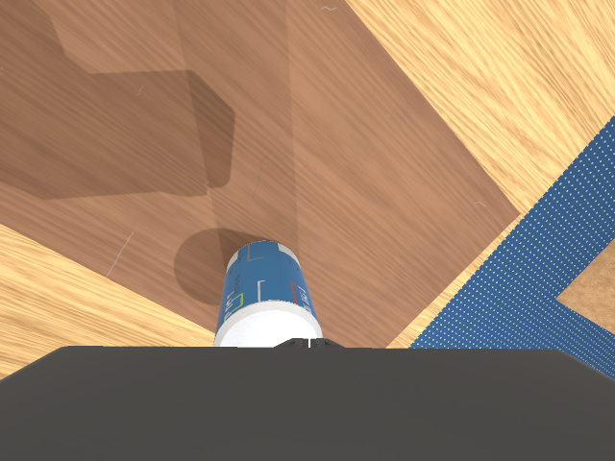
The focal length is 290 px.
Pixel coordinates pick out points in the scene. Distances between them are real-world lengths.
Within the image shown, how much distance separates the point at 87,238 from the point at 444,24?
35.7 cm

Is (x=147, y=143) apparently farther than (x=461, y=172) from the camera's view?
No

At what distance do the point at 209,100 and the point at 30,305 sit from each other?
249mm

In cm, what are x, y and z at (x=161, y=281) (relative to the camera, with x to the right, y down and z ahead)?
(-14.0, 5.0, 27.9)

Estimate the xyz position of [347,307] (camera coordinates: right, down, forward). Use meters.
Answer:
(0.045, 0.088, 0.329)

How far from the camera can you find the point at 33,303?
26.4cm

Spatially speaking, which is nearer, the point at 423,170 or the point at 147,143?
the point at 147,143

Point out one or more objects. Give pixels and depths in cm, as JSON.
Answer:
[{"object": "can", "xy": [264, 299], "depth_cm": 18.7}]

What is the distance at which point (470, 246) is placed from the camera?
1.080ft

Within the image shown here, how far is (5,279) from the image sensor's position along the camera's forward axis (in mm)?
253

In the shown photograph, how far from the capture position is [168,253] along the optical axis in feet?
0.886

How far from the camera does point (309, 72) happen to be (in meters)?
0.238

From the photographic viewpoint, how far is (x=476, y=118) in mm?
278

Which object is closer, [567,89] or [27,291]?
[27,291]

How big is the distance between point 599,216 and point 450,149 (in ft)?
5.604

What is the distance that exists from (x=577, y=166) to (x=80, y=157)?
1.753m

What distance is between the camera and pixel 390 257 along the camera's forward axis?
12.42 inches

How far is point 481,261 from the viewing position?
0.340 meters
